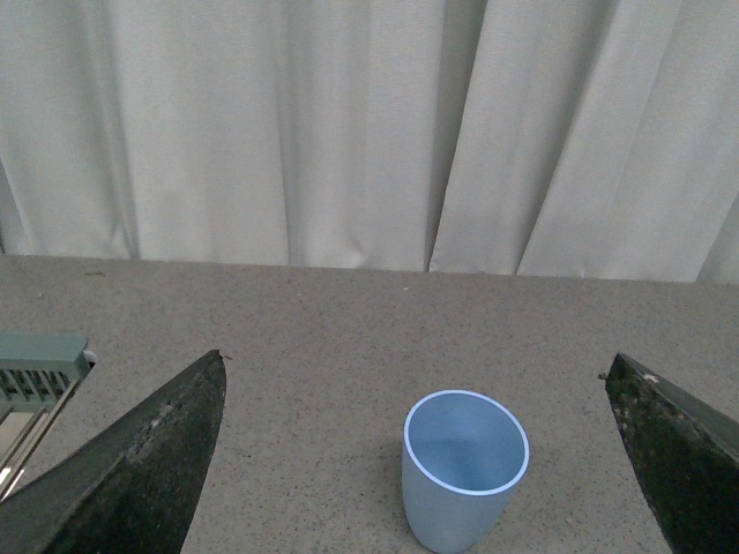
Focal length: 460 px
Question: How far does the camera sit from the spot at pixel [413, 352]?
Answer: 0.510 m.

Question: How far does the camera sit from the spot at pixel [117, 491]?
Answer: 0.064 m.

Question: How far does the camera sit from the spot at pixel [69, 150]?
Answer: 0.555 m.

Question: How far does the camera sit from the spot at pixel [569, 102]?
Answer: 0.540 m.

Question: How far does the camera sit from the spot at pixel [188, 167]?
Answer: 0.568 m.

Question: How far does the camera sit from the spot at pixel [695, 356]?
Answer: 0.539 m.

